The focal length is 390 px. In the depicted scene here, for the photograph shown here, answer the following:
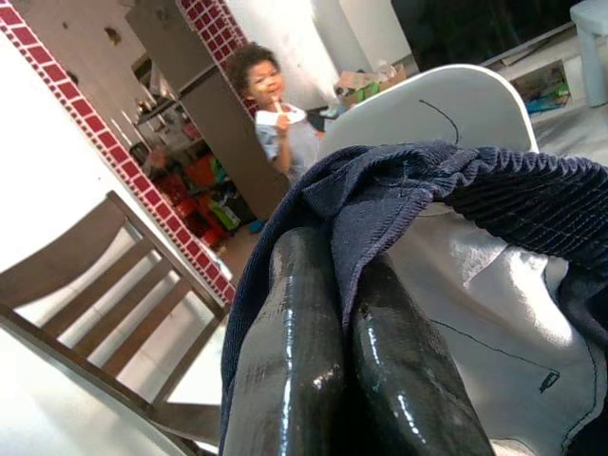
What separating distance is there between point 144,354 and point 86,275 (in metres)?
0.254

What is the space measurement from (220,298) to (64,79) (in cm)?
75.5

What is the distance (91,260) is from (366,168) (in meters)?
1.039

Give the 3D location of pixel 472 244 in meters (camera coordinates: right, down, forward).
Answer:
(0.051, 0.005, 0.118)

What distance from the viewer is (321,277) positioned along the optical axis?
0.225 ft

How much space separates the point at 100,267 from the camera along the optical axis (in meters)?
0.985

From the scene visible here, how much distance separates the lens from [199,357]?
93.7 cm

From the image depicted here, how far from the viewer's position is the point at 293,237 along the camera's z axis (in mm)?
88

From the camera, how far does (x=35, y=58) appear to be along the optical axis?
100.1 centimetres

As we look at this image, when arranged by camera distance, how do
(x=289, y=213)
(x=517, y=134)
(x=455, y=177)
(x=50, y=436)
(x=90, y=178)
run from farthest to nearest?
(x=90, y=178) → (x=50, y=436) → (x=517, y=134) → (x=289, y=213) → (x=455, y=177)

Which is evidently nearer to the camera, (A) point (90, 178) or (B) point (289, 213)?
(B) point (289, 213)

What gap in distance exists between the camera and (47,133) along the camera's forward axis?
38.52 inches

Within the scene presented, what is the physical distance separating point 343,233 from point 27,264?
102.4 cm

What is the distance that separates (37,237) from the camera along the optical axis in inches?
35.59

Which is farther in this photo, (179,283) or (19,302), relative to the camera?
(179,283)

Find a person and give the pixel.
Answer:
(275, 110)

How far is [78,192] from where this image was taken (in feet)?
3.267

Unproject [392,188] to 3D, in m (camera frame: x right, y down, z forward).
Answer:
(0.018, -0.008, 0.080)
